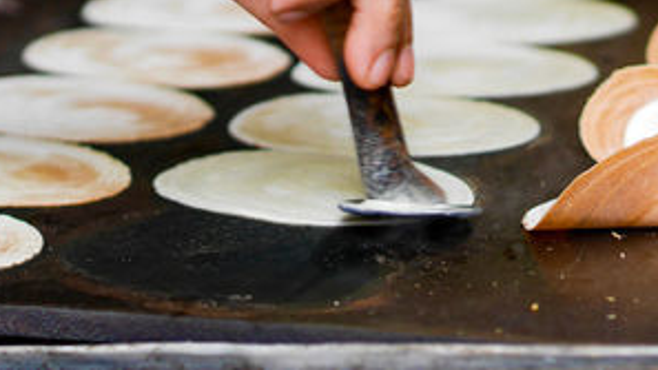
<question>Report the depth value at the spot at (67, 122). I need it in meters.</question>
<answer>I'd say 0.958 m.</answer>
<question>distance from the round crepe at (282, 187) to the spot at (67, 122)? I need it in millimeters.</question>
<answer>That's roughly 143 mm.</answer>
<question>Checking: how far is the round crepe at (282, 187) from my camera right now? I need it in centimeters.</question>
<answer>It's roughly 85.7 cm from the lens.</answer>
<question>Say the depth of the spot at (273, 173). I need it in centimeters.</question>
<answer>87.4 cm, roughly.</answer>
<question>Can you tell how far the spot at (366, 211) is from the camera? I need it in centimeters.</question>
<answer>Roughly 81.7 cm.</answer>
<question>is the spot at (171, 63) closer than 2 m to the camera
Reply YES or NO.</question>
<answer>YES</answer>
